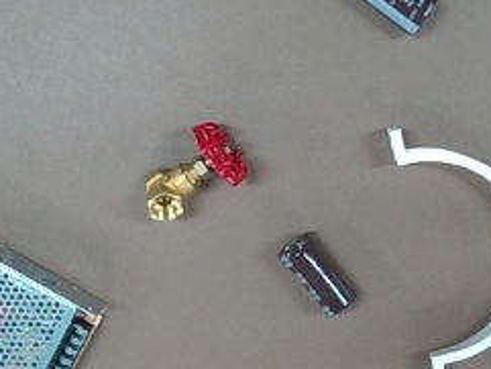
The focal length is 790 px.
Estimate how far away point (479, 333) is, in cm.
60.8
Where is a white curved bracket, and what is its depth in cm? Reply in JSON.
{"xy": [408, 155], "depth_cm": 56.7}
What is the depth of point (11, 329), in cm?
59.3
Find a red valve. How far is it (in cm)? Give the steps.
Pixel: (219, 149)
Opposite edges: (200, 125), (241, 181)
Size in pixels = sqrt((241 - 200)^2 + (181 - 125)^2) = 69 px
Physical size: about 4.8 cm
Depth = focal length * physical size / size in pixels = 790 * 4.8 / 69 = 55.0 cm
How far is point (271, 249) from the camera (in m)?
0.606
